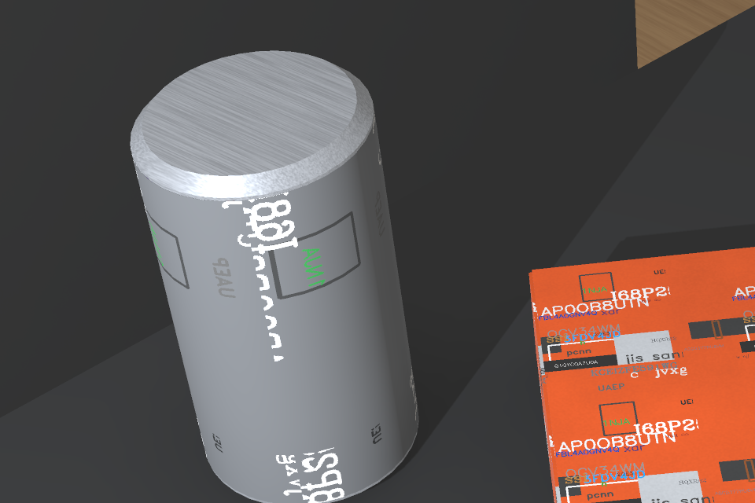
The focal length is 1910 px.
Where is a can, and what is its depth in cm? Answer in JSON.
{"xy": [281, 273], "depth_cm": 50.1}
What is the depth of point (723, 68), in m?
0.712
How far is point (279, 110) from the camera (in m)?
0.507
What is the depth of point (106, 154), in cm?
100.8
